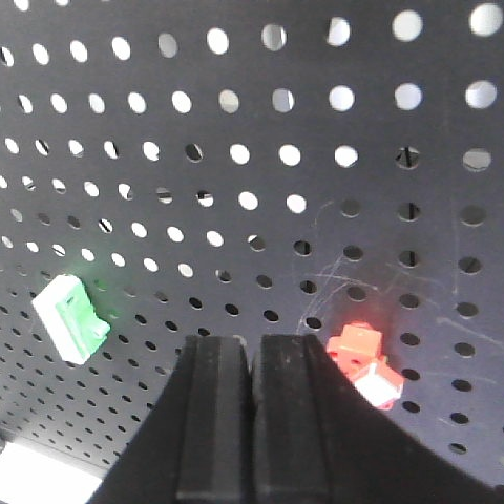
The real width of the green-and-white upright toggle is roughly 22 mm.
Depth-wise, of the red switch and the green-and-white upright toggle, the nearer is the red switch.
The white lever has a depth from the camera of 178 mm.
